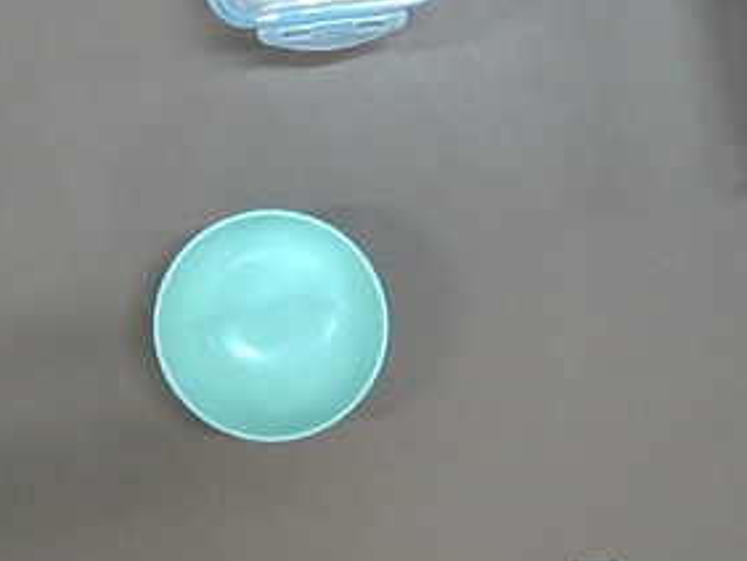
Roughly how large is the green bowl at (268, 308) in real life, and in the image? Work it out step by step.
True size: about 13.9 cm
Edges: (154, 325), (388, 325)
Size in the image = 388 - 154 = 234 px
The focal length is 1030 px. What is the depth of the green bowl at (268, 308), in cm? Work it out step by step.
Distance = focal length * true size / size in the image = 1030 * 13.9 / 234 = 61.2 cm
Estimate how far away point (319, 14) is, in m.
0.563
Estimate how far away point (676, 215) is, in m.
0.633
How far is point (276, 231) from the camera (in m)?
0.620
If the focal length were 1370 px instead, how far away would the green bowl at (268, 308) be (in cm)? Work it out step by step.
Distance = focal length * true size / size in the image = 1370 * 13.9 / 234 = 81.4 cm
